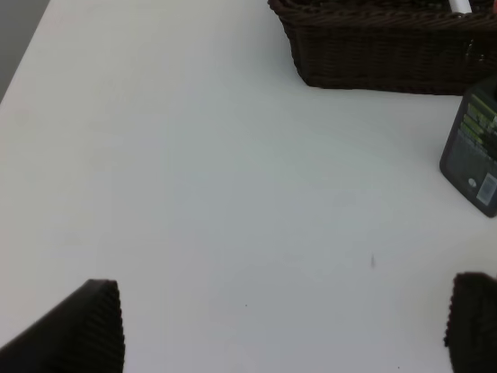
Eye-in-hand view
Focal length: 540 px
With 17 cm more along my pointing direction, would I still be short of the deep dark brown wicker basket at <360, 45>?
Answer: yep
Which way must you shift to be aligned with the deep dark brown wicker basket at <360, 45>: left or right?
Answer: right
